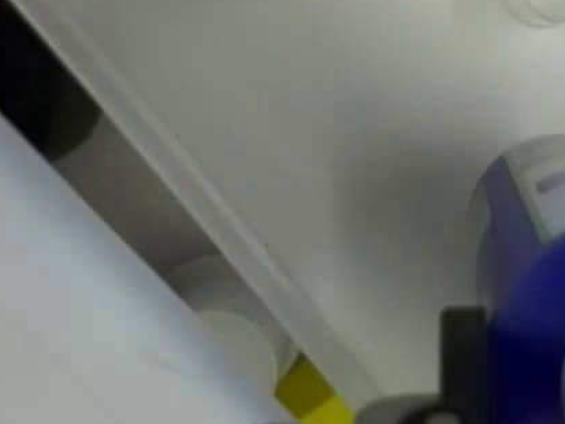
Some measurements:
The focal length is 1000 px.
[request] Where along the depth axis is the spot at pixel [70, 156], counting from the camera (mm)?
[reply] 337 mm
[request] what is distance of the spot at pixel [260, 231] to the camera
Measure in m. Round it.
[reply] 0.33 m
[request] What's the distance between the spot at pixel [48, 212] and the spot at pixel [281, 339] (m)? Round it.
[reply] 0.14 m
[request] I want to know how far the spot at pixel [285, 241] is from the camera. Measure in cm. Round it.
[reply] 33 cm
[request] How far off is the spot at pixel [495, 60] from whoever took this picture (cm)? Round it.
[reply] 31 cm
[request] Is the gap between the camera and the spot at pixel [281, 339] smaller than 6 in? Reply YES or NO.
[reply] NO
